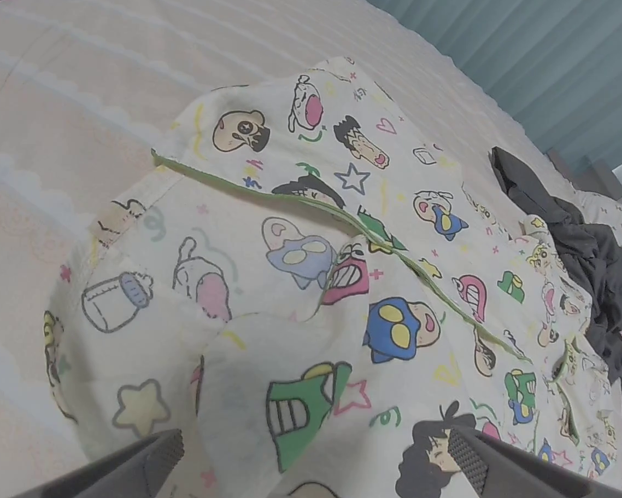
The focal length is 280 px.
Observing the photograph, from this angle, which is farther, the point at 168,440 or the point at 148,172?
the point at 148,172

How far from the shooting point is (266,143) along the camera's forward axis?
0.656 feet

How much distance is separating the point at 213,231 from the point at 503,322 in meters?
0.25

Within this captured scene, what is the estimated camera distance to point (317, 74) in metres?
0.25

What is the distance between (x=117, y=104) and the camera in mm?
173

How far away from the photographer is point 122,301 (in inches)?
4.23

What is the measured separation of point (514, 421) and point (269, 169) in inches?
10.80

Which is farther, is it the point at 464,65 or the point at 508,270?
the point at 464,65

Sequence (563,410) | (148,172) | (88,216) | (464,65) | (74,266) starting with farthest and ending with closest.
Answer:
1. (464,65)
2. (563,410)
3. (148,172)
4. (88,216)
5. (74,266)

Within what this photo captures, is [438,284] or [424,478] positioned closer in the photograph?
[424,478]

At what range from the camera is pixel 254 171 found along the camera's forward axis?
0.595ft

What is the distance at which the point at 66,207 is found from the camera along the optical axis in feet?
0.40

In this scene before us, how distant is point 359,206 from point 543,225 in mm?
349

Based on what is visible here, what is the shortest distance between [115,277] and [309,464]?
0.12 meters

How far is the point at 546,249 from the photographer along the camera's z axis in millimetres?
314

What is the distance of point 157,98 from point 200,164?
0.08 metres

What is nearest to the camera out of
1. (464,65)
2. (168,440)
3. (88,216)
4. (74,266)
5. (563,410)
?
(168,440)

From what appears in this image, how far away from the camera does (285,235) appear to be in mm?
165

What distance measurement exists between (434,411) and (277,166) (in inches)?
7.32

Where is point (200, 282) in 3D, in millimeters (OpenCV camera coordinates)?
(-51, 15, 126)

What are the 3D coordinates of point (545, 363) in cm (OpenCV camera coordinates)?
(24.4, 10.9, 22.4)

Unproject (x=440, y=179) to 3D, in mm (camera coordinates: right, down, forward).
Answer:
(132, -74, 278)

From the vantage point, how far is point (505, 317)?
0.750ft
